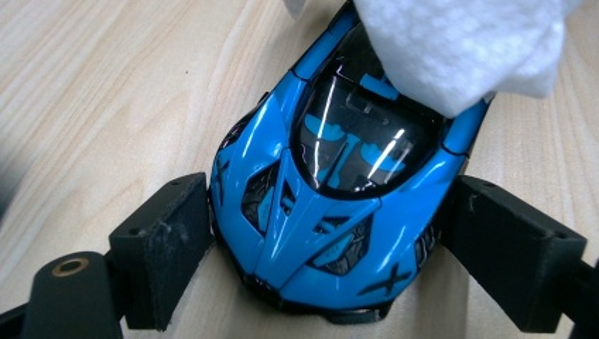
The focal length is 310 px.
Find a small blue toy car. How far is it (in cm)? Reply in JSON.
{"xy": [342, 158], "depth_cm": 7.8}
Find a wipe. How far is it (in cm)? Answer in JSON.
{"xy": [462, 50], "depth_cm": 7.0}
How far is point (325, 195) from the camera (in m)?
0.08
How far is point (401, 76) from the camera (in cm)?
6.9
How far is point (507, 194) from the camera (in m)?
0.07
